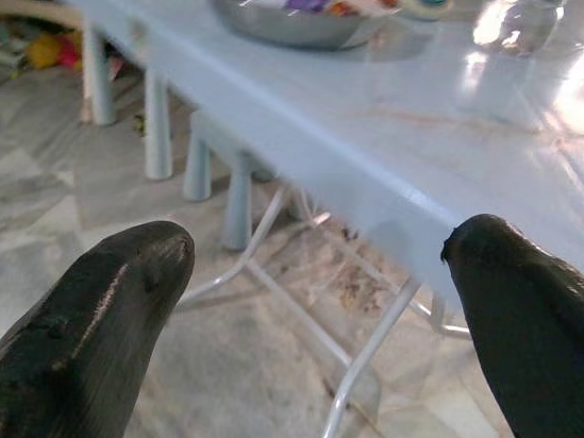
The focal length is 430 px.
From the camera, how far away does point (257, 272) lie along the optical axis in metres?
1.014

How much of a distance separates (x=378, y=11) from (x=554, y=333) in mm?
298

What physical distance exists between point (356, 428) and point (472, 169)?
2.634ft

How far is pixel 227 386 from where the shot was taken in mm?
913

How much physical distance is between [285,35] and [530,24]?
222 millimetres

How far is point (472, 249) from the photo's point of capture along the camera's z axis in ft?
0.312

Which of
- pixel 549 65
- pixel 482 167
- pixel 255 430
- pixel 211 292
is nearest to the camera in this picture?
pixel 482 167

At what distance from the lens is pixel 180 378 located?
911 millimetres

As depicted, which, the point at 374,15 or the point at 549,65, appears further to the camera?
the point at 549,65

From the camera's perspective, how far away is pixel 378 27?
0.320 meters

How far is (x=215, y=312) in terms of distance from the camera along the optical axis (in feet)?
3.445

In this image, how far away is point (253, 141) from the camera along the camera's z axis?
25.9cm

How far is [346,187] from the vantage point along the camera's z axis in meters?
0.219

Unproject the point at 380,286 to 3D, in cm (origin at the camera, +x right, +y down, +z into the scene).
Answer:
(23.7, 18.2, 117.9)

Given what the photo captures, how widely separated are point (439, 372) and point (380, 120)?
35.99 inches

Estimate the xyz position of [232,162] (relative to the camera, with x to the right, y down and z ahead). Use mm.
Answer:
(-149, -142, 1077)

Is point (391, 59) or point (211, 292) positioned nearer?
point (391, 59)

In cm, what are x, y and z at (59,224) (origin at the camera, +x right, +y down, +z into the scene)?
(-65.9, 1.7, 120.3)

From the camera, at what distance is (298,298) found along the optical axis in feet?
3.672

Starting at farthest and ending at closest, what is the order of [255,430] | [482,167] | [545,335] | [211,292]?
[211,292], [255,430], [482,167], [545,335]

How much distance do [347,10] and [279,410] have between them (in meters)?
0.801

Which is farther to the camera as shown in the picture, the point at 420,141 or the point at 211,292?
the point at 211,292

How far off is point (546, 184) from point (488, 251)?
0.536 feet
